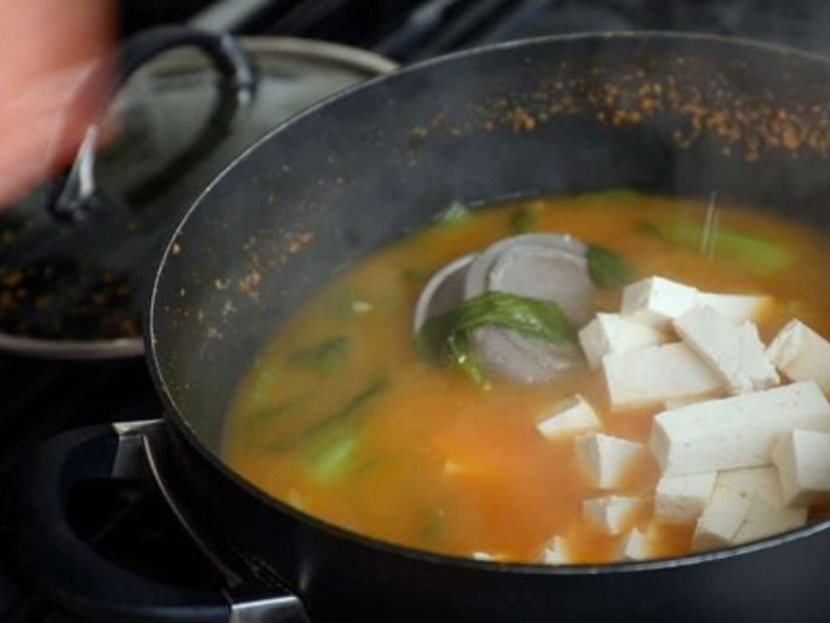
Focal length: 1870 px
How wide is the white tofu at pixel x=735, y=429 from the gripper's point of view, in centimeters? Answer in a sentence.
The width of the white tofu at pixel x=735, y=429 is 2.2 centimetres.
How wide do my fingers need to spread to hold the green leafy vegetable at pixel x=488, y=312, in centimeters? Answer in a sentence.
Measured across, the green leafy vegetable at pixel x=488, y=312 comes to 3.2 centimetres.
how far is the white tofu at pixel x=735, y=429 from the green leafy vegetable at pixel x=488, y=312 in real life
Give it in centimeters. Answer in a sentence.
The actual distance between the green leafy vegetable at pixel x=488, y=312 and the white tofu at pixel x=735, y=429 is close to 12.1 centimetres.
